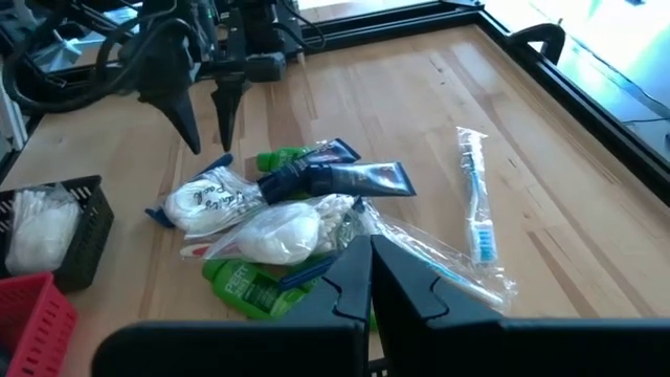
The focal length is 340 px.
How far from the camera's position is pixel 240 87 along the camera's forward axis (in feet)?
1.078

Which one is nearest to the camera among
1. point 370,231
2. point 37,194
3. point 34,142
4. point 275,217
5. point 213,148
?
point 275,217

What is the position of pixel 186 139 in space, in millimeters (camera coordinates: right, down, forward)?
(-168, -52, 365)

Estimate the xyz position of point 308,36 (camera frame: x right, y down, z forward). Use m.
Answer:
(-0.057, -0.256, 0.570)

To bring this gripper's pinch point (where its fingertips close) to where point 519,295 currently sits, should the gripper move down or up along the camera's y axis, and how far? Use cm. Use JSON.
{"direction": "down", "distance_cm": 7.1}

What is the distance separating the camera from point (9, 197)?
341mm

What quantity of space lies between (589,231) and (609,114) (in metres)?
0.163

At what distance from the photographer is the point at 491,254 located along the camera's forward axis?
294 mm

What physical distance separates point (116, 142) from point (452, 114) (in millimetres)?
454

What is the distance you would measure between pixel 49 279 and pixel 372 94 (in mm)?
404

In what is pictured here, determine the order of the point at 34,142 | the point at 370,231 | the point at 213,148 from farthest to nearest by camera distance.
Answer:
the point at 34,142 → the point at 213,148 → the point at 370,231

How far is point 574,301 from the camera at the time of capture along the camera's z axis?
272 mm

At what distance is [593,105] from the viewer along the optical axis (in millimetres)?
397

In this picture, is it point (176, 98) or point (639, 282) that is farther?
point (176, 98)

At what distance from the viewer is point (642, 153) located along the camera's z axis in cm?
34.5

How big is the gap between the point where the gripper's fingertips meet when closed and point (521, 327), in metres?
0.075

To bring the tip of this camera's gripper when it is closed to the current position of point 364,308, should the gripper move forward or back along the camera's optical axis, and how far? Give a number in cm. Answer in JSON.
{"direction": "back", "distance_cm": 4.7}

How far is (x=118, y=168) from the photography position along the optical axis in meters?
0.427

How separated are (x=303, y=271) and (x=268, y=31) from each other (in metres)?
0.415

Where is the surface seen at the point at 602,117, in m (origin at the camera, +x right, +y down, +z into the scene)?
(0.299, -0.080, 0.384)

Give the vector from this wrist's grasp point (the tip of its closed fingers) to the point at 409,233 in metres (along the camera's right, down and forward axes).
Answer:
(0.054, 0.024, 0.214)

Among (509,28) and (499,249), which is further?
(509,28)

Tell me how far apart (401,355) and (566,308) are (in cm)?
26.6

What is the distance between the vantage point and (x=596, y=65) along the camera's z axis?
1.874m

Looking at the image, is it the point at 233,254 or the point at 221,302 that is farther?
the point at 221,302

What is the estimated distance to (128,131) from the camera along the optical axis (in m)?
0.476

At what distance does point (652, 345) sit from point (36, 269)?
40.3 cm
